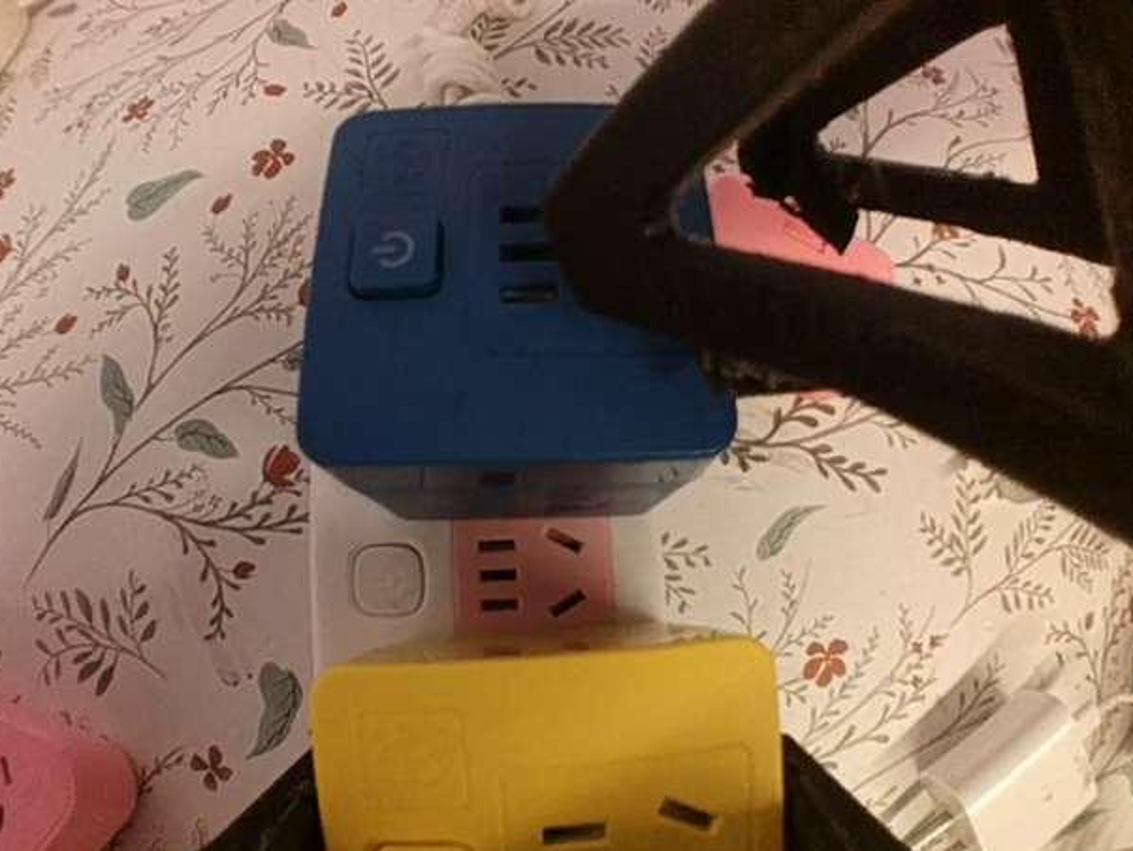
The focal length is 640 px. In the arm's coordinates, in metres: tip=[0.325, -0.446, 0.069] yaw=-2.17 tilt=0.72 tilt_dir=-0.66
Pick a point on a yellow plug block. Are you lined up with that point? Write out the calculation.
Yellow plug block: pixel (599, 763)
Going straight down, the gripper lands at: (555, 768)
Gap right in the picture ≈ 0.004 m
Gap up in the picture ≈ 0.006 m
Picture right, in the arm's axes = (cos(yaw), sin(yaw)) = (cos(-2.17), sin(-2.17)) = (-0.564, -0.826)
Picture up, in the arm's axes = (-sin(yaw), cos(yaw)) = (0.826, -0.564)
Move = gap right × picture right + gap up × picture up = 0.004 × (-0.564, -0.826) + 0.006 × (0.826, -0.564) = (0.003, -0.007) m
Goal = tip + move = (0.325, -0.446) + (0.003, -0.007) = (0.328, -0.453) m
Length of the move = √(0.003² + (-0.007)²) = 0.008 m
Lined up (within 0.02 m)? 0.008 < 0.02, so yes
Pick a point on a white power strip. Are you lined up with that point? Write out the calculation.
White power strip: pixel (384, 582)
Going straight down, the gripper lands at: (555, 768)
Gap right in the picture ≈ -0.035 m
Gap up in the picture ≈ 0.032 m
Picture right, in the arm's axes = (cos(yaw), sin(yaw)) = (cos(-2.17), sin(-2.17)) = (-0.564, -0.826)
Picture up, in the arm's axes = (-sin(yaw), cos(yaw)) = (0.826, -0.564)
Move = gap right × picture right + gap up × picture up = -0.035 × (-0.564, -0.826) + 0.032 × (0.826, -0.564) = (0.046, 0.011) m
Goal = tip + move = (0.325, -0.446) + (0.046, 0.011) = (0.371, -0.435) m
Length of the move = √(0.046² + 0.011²) = 0.047 m
Lined up (within 0.02 m)? 0.047 ≥ 0.02, so no
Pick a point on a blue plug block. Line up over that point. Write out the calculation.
Blue plug block: pixel (465, 394)
Going straight down, the gripper lands at: (555, 768)
Gap right in the picture ≈ -0.013 m
Gap up in the picture ≈ 0.052 m
Picture right, in the arm's axes = (cos(yaw), sin(yaw)) = (cos(-2.17), sin(-2.17)) = (-0.564, -0.826)
Picture up, in the arm's axes = (-sin(yaw), cos(yaw)) = (0.826, -0.564)
Move = gap right × picture right + gap up × picture up = -0.013 × (-0.564, -0.826) + 0.052 × (0.826, -0.564) = (0.050, -0.019) m
Goal = tip + move = (0.325, -0.446) + (0.050, -0.019) = (0.375, -0.465) m
Length of the move = √(0.050² + (-0.019)²) = 0.053 m
Already lined up (within 0.02 m)? 0.053 ≥ 0.02, so no
